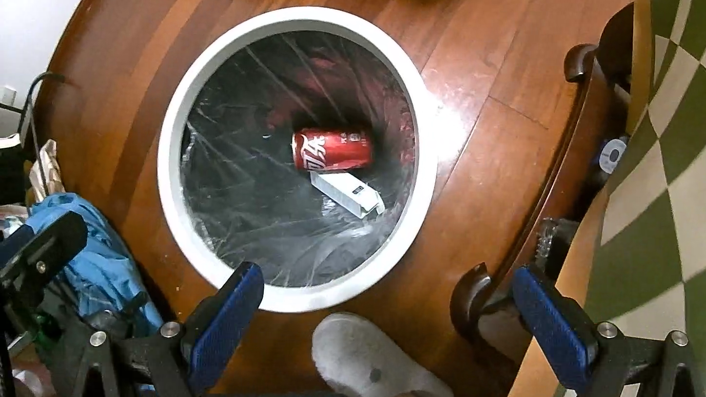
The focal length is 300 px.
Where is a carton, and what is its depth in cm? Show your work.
Pixel: (347, 192)
Opposite edges: (339, 204), (356, 178)
Apparent size = √((356 − 339)² + (204 − 178)²) = 31 px
Physical size ≈ 4.6 cm
Distance from the camera = focal length × physical size ÷ apparent size = 300 × 4.6 ÷ 31 = 44.5 cm
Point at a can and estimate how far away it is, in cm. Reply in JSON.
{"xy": [333, 150], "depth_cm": 39.5}
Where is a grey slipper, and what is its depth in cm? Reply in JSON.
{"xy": [376, 360], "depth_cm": 37.9}
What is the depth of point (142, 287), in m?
0.421
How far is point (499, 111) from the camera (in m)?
0.468
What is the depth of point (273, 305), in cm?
20.3
